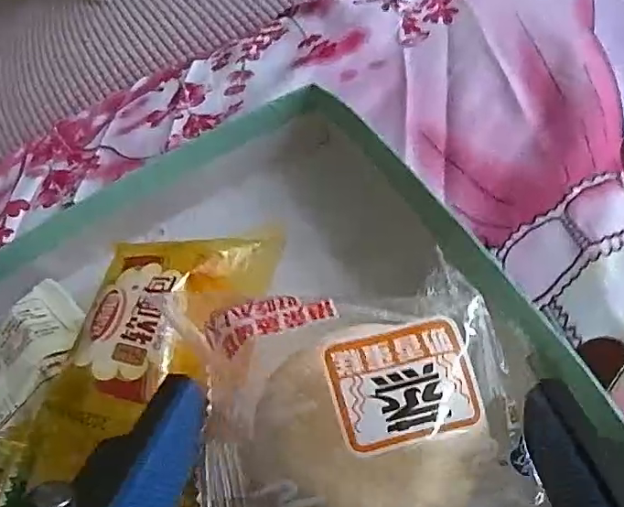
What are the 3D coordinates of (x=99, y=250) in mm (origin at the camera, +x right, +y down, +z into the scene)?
(-96, -1, 242)

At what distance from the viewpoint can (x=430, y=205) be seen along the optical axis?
0.180m

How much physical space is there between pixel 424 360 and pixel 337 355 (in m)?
0.018

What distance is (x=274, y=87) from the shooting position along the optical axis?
29.5 centimetres

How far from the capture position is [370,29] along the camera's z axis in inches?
11.88

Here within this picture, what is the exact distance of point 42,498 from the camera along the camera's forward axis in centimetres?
7.6

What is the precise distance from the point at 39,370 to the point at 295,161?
0.454ft

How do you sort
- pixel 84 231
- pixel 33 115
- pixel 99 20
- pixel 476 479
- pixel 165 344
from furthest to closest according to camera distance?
pixel 99 20
pixel 33 115
pixel 84 231
pixel 165 344
pixel 476 479

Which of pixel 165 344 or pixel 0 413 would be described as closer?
pixel 165 344

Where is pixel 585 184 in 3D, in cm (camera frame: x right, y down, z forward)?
(10.2, -2.6, 19.2)

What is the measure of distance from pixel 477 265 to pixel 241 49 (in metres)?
0.230

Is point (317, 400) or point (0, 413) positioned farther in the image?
point (0, 413)

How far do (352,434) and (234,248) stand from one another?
0.083 meters

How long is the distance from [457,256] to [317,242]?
0.197ft

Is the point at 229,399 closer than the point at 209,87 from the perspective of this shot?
Yes

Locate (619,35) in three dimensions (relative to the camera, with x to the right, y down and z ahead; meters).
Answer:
(0.158, -0.113, 0.245)

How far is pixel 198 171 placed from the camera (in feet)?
0.788

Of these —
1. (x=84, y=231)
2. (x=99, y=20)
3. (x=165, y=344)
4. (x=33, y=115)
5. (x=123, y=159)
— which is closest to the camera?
(x=165, y=344)

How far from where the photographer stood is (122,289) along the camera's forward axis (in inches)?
6.18

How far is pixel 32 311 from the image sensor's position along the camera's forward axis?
8.47 inches

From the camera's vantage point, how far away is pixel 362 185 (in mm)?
220

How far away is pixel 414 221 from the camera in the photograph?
193mm

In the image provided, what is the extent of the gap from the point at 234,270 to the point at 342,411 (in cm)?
7.3
